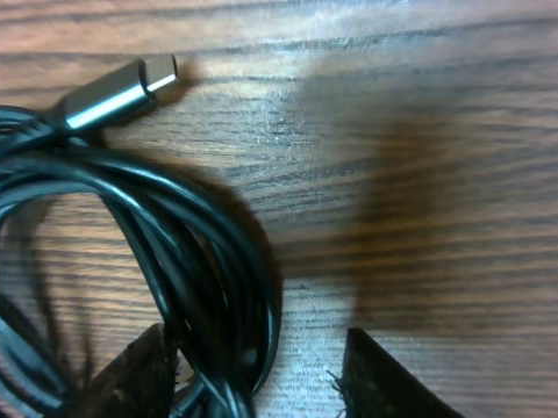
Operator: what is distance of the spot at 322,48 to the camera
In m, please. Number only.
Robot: 0.089
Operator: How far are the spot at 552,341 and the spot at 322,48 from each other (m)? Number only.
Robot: 0.093
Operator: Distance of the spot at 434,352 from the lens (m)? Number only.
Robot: 0.104
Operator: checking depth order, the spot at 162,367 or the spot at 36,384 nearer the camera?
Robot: spot at 162,367
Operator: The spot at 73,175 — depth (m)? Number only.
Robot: 0.094
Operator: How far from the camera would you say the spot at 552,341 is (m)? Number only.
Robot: 0.097
